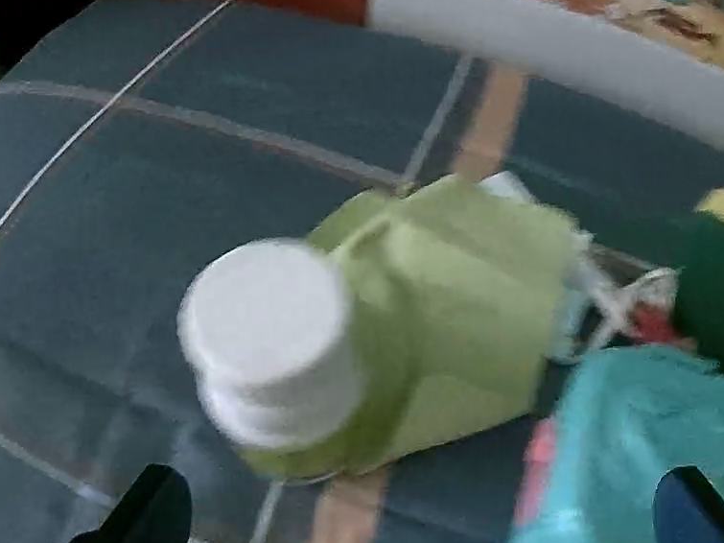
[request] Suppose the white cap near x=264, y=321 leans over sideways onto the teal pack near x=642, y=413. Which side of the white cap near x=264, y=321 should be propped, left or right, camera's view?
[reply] right
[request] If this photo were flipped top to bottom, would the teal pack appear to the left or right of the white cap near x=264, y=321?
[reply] right
